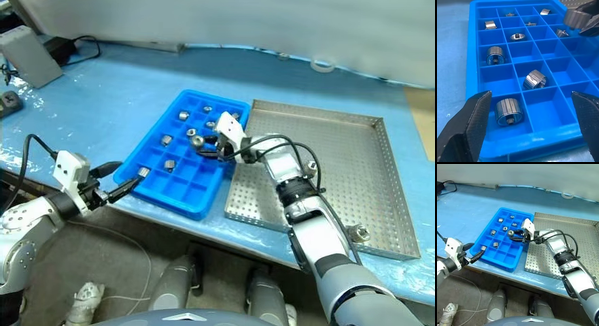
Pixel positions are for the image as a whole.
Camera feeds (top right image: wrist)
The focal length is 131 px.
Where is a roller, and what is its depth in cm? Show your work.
Position in the image: (507, 111)
Edges: (505, 98), (511, 124)
Size in the image = √((511 - 505)² + (124 - 98)²) = 27 px
Actual size ≈ 3.4 cm
Distance from the camera = focal length · actual size / size in the image = 131 · 3.4 / 27 = 16.5 cm
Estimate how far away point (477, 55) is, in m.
0.204
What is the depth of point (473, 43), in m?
0.212
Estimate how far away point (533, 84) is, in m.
0.194
